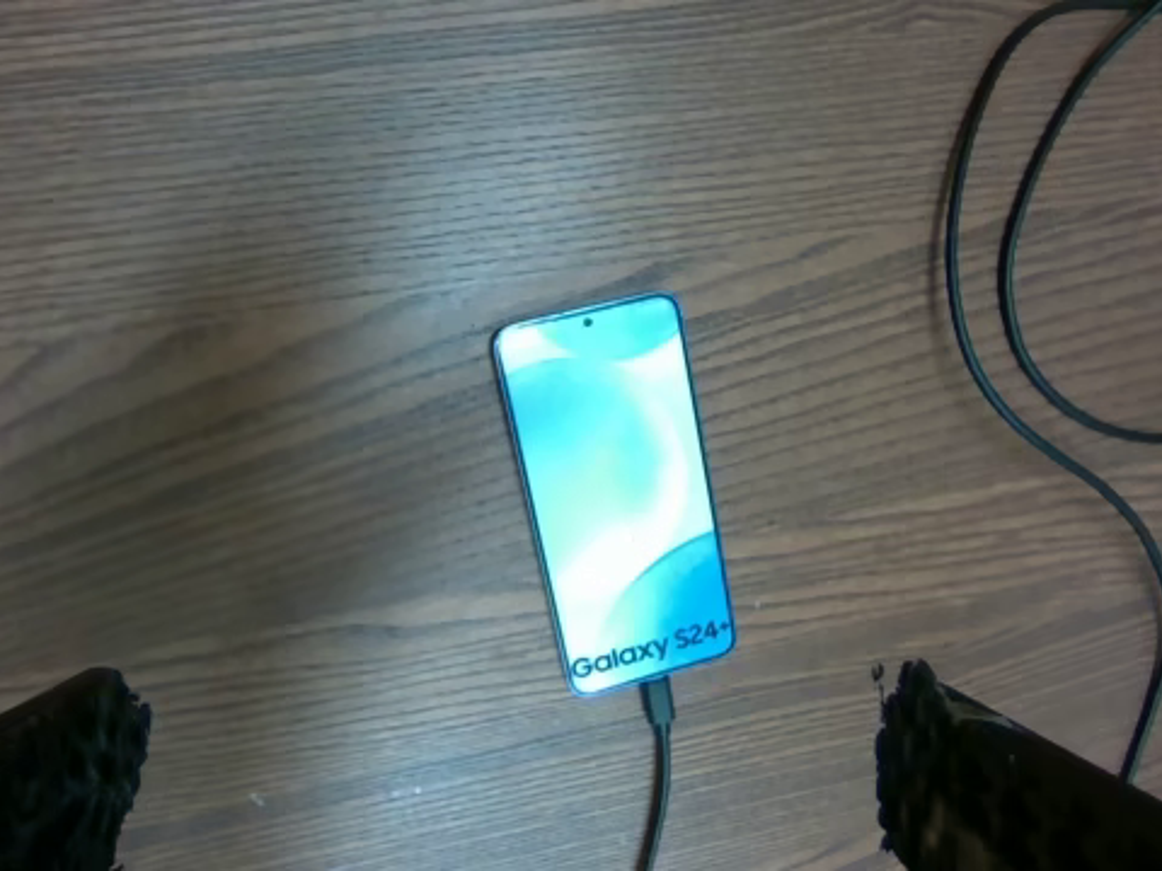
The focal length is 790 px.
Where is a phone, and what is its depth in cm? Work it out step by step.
Location: (591, 361)
Endpoints: (582, 310), (661, 674)
Size in pixels = sqrt((661 - 582)^2 + (674 - 310)^2) = 372 px
Real size: about 15.6 cm
Depth = focal length * real size / size in pixels = 790 * 15.6 / 372 = 33.1 cm
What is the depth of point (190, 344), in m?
0.287
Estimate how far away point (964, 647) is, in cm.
37.0
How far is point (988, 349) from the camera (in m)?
0.346
